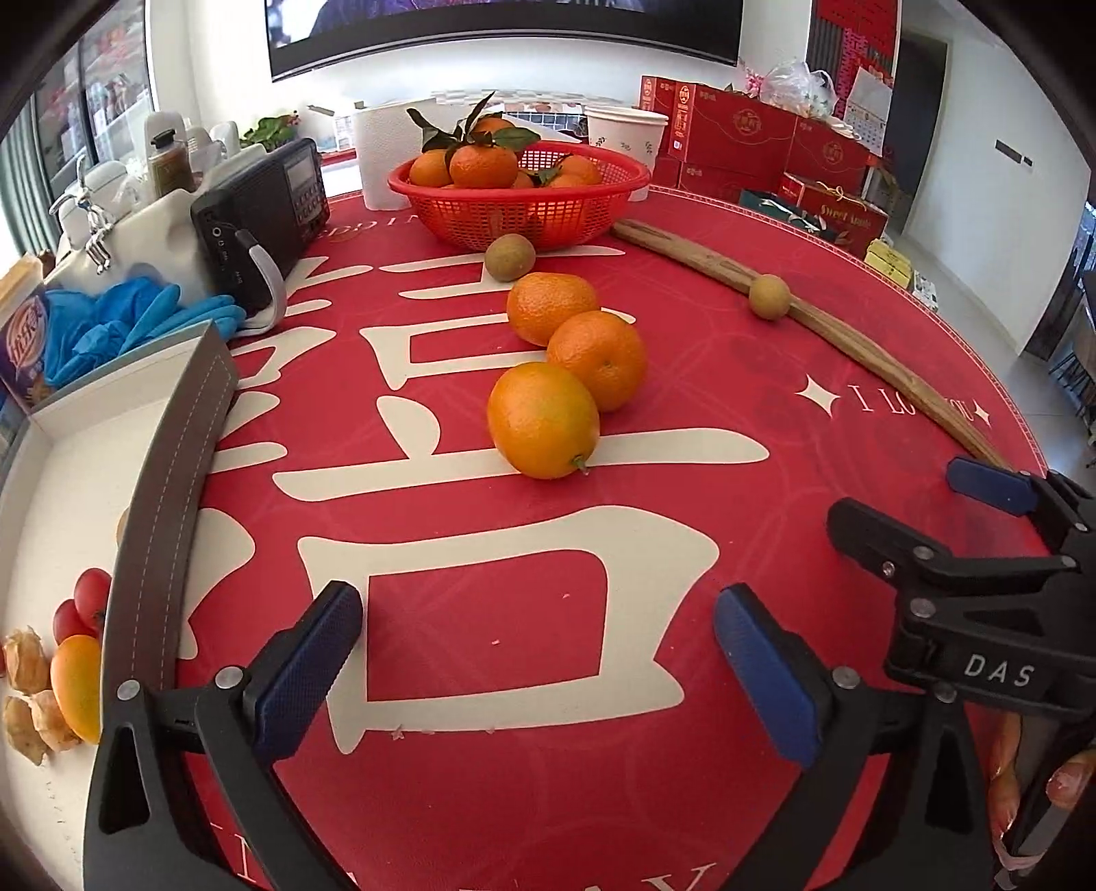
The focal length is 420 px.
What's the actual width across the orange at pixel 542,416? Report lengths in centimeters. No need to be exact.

Close to 3 cm.

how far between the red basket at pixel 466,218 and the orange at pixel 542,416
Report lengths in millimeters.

Straight line: 155 mm.

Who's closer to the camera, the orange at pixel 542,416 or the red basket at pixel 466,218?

Should be the orange.

